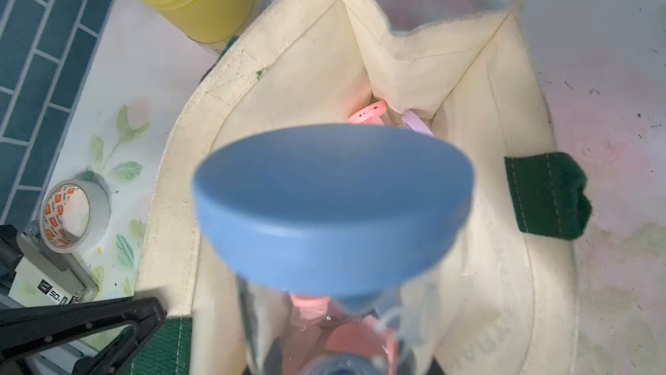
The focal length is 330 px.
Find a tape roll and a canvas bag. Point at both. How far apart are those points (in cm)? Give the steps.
Tape roll: at (78, 200), depth ≈ 46.3 cm
Canvas bag: at (321, 54), depth ≈ 23.0 cm
Gap in the image plane ≈ 37.2 cm
Depth gap = 46.3 − 23.0 = 23.3 cm
Straight-line distance = √(gap in the image plane² + depth gap²) = √(37.2² + 23.3²) = 43.9 cm
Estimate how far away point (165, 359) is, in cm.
18.6
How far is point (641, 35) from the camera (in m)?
0.346
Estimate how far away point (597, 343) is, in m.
0.314
